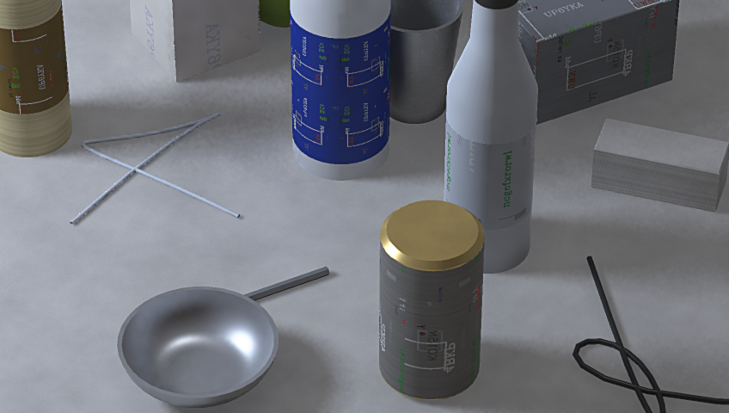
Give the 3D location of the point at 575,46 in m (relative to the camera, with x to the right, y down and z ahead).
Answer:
(0.150, -0.114, 2.063)

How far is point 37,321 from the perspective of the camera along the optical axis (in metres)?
1.938

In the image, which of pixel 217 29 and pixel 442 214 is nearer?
pixel 442 214

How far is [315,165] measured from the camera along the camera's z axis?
204.5 cm

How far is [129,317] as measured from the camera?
1896 mm

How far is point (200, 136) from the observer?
82.06 inches

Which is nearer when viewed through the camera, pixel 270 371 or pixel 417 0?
pixel 270 371

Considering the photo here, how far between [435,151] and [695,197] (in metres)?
0.190

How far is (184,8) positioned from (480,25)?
31.2 centimetres

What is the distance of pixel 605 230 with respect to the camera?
79.06 inches

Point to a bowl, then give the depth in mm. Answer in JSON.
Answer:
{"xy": [198, 346], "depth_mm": 1914}

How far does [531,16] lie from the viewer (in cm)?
206.4

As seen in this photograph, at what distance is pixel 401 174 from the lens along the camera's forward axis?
2053 mm

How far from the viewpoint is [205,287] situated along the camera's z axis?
191.8cm

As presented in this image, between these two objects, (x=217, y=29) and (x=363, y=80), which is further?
(x=217, y=29)

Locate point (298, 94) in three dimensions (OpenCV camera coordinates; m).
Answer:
(-0.046, -0.078, 2.017)

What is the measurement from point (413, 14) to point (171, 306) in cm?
31.6

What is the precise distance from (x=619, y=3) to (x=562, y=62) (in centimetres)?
6.1
